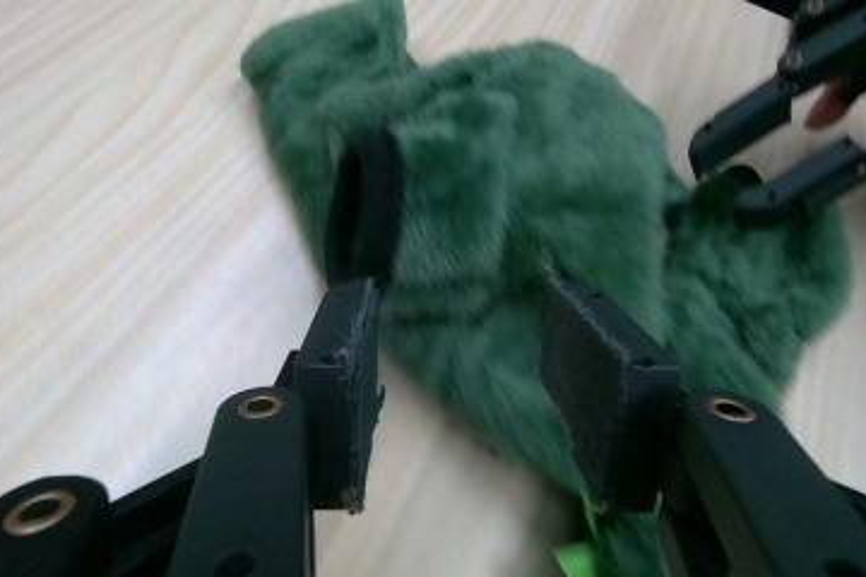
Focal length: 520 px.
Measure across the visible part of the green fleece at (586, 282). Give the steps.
True size ≈ 24.4 cm
Edges: (243, 71), (778, 400)
Apparent size = √((778 - 243)² + (400 - 71)²) = 628 px
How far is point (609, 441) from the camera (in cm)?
7.6
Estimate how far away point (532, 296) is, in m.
0.17
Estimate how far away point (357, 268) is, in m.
0.16
